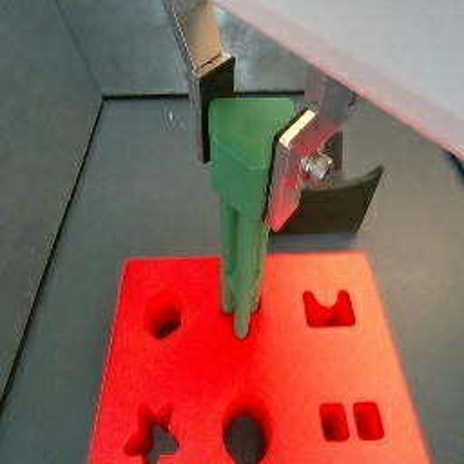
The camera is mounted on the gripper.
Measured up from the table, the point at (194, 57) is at 210 millimeters.
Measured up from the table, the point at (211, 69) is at 205 millimeters.
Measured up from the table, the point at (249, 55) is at 45 millimeters.
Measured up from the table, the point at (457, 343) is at 0 millimeters.
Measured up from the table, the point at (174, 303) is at 36 millimeters.
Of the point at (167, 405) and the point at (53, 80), the point at (53, 80) is higher.
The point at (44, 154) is 47 millimeters above the table.
